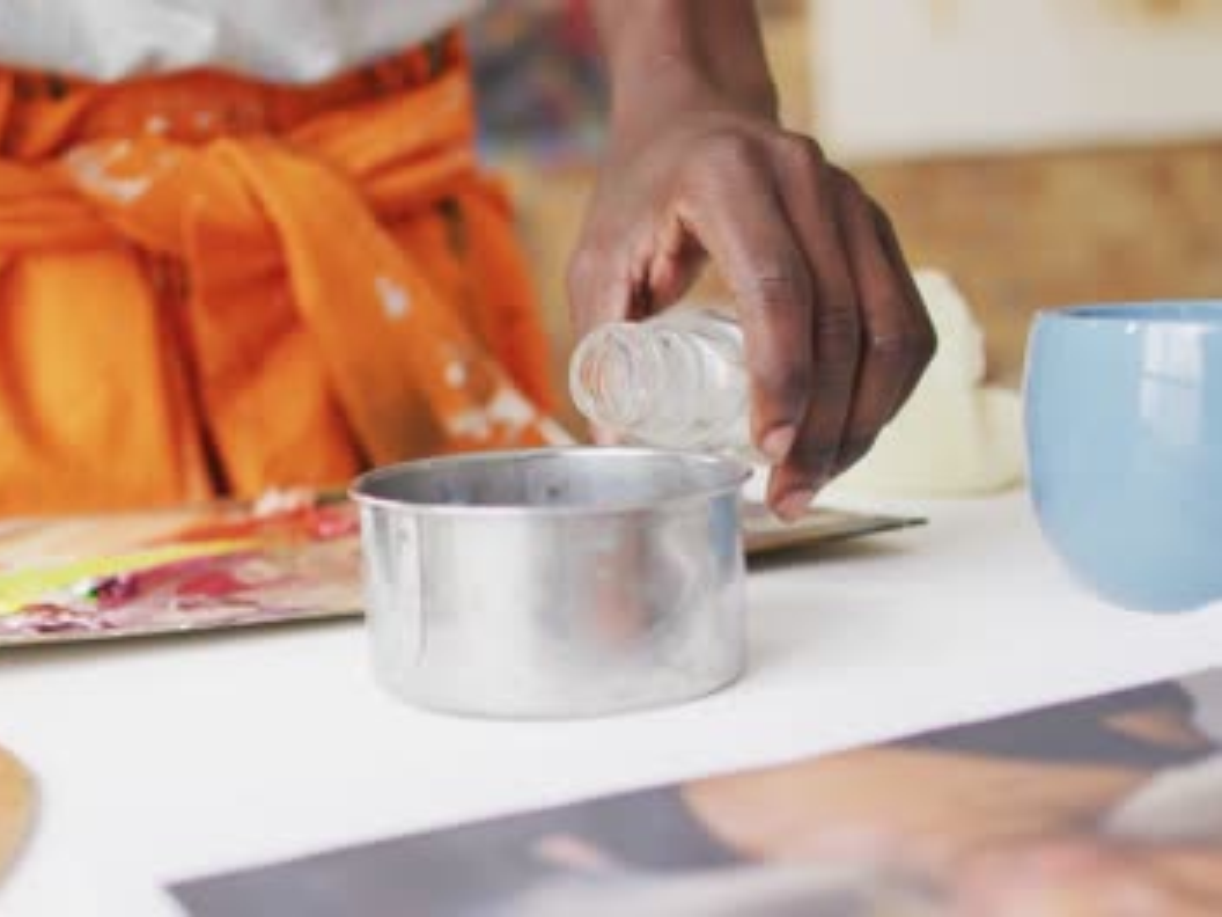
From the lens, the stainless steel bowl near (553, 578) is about 31.6 inches away.
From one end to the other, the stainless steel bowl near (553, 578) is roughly 4.3 inches.
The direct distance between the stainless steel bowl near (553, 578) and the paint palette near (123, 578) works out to 8.6 inches.
